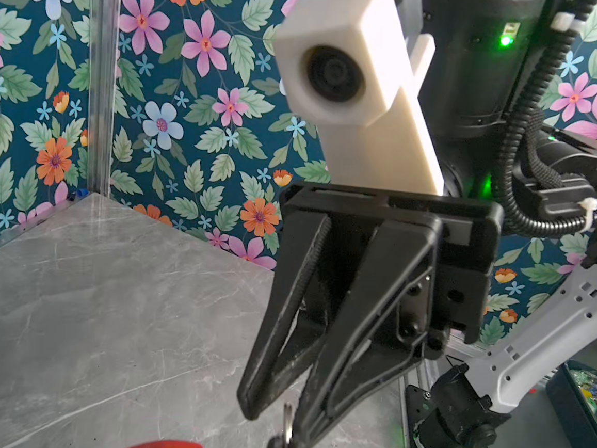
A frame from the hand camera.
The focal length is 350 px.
### What's the camera's distance to the spot at (90, 86), in m?
0.69 m

### what is distance between the spot at (171, 50) and the spot at (336, 230)
Give it in m.
0.65 m

### Is the spot at (82, 221) nearer to the camera than the spot at (336, 230), or the other way round?
the spot at (336, 230)

